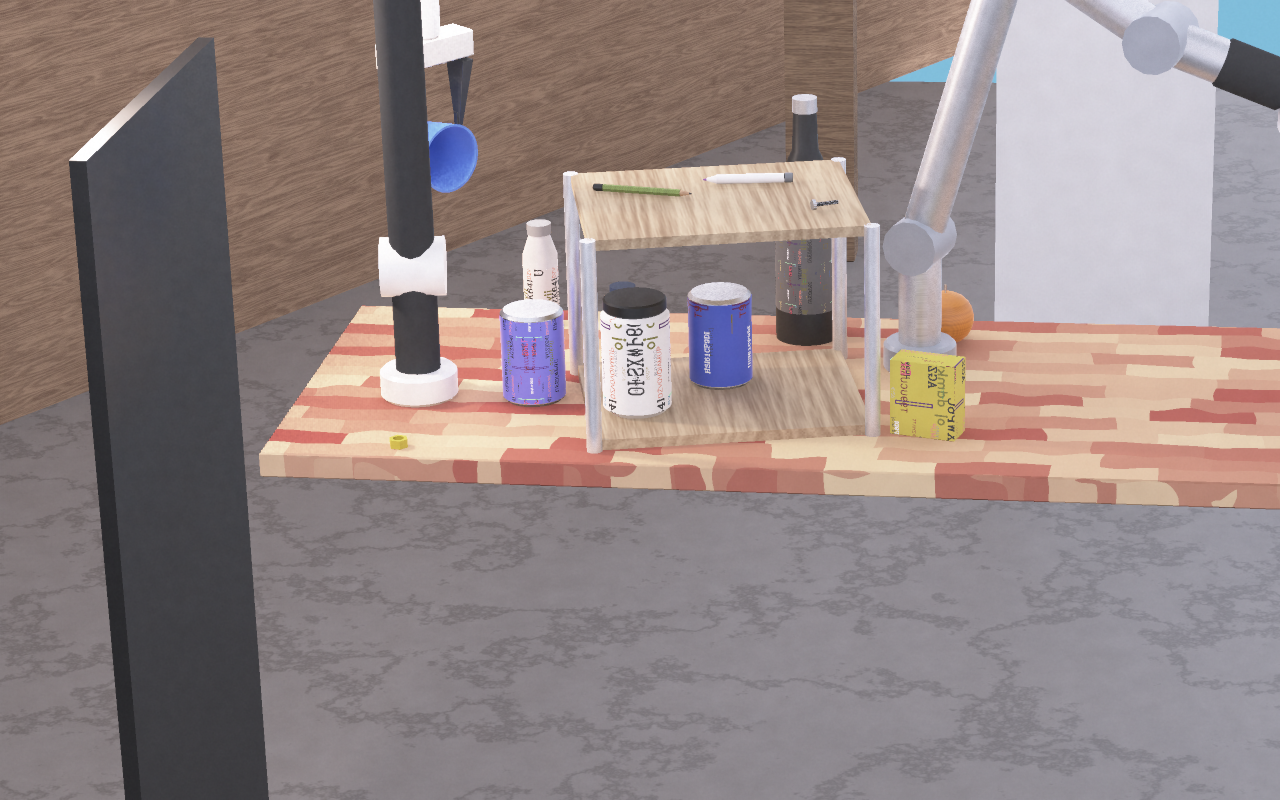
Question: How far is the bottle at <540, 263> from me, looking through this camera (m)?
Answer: 4.30

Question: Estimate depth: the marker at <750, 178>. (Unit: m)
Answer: 4.04

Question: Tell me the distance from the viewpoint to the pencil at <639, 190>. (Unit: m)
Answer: 4.01

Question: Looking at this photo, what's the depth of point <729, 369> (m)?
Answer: 4.07

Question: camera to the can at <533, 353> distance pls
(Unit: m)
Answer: 4.06

